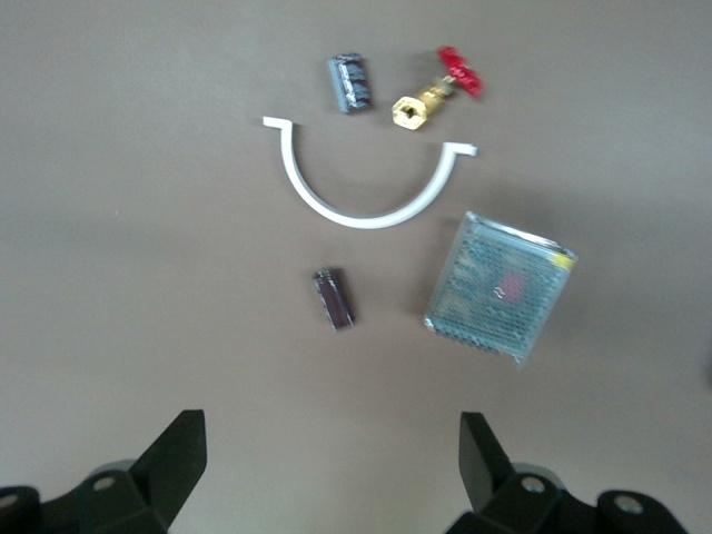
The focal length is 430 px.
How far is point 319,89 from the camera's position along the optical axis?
1.348 ft

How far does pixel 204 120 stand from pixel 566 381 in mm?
477

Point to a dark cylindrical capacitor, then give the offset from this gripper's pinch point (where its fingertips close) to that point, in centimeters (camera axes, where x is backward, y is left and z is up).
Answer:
[334,299], offset (-29.1, 1.6, 3.3)

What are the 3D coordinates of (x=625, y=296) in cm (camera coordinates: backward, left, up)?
(-44.9, -27.9, -2.6)

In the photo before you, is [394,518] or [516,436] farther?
[394,518]

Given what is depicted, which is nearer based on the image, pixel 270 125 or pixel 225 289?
pixel 270 125

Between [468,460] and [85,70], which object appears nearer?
[468,460]

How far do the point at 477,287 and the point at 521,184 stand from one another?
0.111 m

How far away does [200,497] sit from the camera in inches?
22.17

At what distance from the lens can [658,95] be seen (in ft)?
1.290

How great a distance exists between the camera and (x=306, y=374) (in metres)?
0.500

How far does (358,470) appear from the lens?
534 millimetres

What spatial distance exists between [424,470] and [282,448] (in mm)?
177

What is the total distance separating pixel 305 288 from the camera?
470mm

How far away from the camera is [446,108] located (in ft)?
1.340

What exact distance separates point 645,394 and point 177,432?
1.710ft

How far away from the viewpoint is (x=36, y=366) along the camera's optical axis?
1.711ft

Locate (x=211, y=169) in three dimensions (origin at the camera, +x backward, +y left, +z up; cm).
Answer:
(-43.9, 15.1, 10.4)
